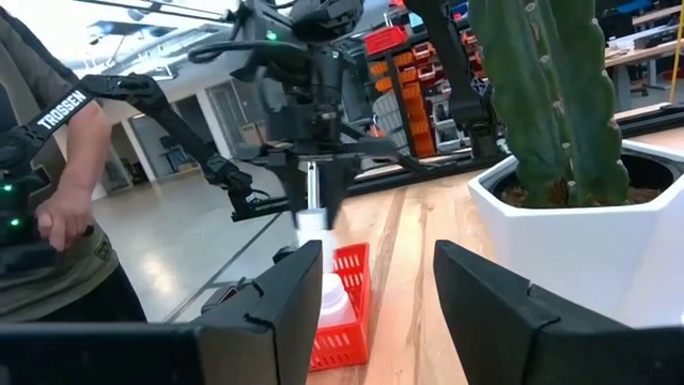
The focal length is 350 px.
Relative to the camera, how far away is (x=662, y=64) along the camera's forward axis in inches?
101.15

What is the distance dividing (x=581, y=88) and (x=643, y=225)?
84 millimetres

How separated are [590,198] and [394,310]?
0.231 metres

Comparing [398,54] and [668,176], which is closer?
[668,176]

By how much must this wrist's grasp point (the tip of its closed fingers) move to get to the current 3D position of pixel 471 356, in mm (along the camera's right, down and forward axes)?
(20, 20, -28)

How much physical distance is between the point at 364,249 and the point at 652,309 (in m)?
0.263

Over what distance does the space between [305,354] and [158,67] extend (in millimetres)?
5417

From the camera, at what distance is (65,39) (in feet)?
12.740

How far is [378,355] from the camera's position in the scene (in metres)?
0.332

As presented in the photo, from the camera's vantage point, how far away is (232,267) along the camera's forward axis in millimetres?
2623

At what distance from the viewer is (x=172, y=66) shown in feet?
15.232

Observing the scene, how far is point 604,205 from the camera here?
0.223 meters

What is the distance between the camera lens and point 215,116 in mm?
4816

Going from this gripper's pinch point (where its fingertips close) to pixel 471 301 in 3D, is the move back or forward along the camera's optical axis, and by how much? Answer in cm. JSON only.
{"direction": "back", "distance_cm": 2.9}

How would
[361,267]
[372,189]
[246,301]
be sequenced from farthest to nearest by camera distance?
[372,189] > [361,267] > [246,301]

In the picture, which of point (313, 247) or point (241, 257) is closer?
point (313, 247)

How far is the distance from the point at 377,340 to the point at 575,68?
0.937 feet

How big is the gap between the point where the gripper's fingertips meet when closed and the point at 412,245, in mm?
417

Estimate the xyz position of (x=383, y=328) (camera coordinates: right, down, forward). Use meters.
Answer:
(0.043, 0.142, 0.365)

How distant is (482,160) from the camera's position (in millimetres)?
705

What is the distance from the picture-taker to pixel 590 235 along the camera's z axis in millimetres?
202

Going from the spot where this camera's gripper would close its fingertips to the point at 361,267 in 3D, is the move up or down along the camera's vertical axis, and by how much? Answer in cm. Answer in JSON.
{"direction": "down", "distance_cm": 6.9}

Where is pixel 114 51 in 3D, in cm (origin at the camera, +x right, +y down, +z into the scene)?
(-289.2, -180.6, 436.4)

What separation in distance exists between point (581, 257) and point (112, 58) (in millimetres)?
5539

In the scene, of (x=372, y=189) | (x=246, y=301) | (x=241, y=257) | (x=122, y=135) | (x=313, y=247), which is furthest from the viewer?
(x=122, y=135)

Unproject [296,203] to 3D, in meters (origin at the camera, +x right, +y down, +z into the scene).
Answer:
(-0.052, 0.011, 0.399)

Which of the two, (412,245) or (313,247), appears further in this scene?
(412,245)
